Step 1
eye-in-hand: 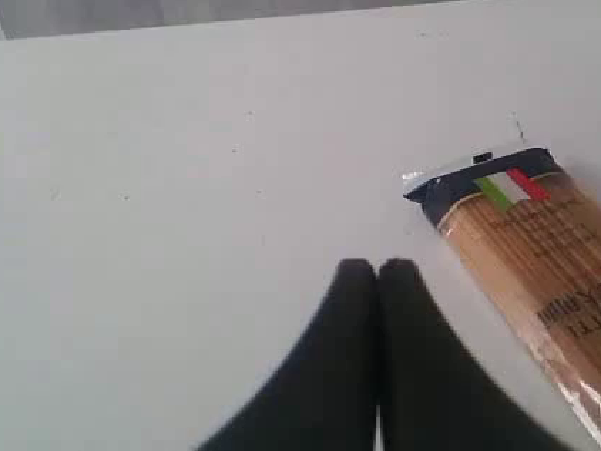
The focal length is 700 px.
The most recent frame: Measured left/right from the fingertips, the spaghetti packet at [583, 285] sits 3.9 inches to the right.
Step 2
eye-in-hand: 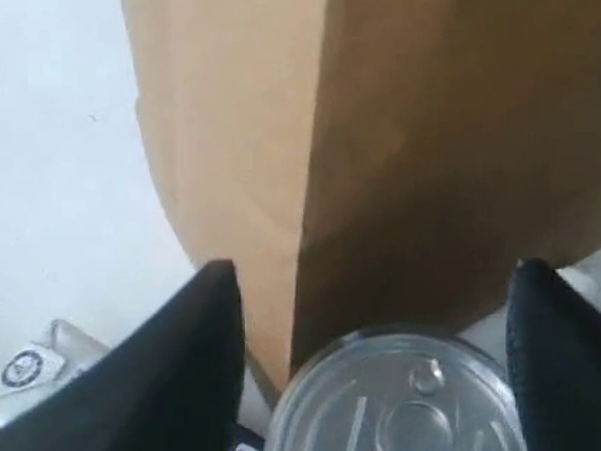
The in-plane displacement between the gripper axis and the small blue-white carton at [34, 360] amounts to 4.7 inches to the left and 3.8 inches down.
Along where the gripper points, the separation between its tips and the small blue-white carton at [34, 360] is 4.2 inches.
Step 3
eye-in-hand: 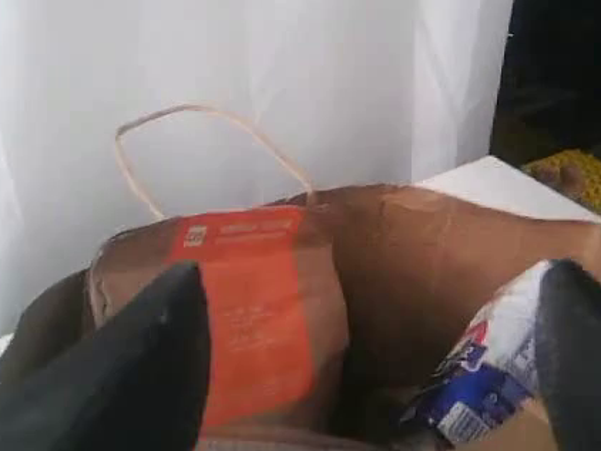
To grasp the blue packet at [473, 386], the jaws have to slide right.
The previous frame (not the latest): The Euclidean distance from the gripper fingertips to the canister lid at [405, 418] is 3.1 inches.
